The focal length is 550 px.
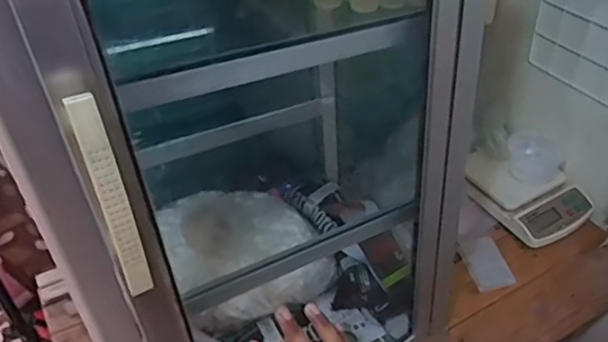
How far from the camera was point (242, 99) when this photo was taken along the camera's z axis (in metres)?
0.780

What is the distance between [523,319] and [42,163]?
0.643 metres

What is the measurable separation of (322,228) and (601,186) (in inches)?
19.07

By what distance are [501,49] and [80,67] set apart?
30.83 inches

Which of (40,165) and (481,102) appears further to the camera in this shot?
(481,102)

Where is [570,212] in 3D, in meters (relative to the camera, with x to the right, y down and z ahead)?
(0.438, 0.070, 0.848)

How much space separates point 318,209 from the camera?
74.2cm

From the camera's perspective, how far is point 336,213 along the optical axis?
702mm

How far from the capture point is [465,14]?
43.8 cm

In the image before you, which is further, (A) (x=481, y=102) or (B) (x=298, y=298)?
(A) (x=481, y=102)

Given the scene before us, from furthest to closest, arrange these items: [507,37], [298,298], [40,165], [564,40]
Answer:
[507,37] > [564,40] > [298,298] > [40,165]

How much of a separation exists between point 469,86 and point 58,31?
0.322 meters

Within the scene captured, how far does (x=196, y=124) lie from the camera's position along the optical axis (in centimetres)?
79.3

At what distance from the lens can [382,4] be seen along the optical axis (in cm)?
45.6

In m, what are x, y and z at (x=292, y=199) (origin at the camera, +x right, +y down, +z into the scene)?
(-0.010, 0.038, 0.760)

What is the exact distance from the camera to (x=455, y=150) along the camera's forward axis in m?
0.515

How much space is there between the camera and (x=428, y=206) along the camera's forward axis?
546 millimetres

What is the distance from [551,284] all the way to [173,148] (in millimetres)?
581

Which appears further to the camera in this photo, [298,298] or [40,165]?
[298,298]

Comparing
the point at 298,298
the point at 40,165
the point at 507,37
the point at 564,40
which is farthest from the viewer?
the point at 507,37

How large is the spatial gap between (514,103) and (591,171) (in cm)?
18.2

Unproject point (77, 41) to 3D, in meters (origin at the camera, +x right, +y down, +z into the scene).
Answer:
(-0.112, -0.066, 0.312)

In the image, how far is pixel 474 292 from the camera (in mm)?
788
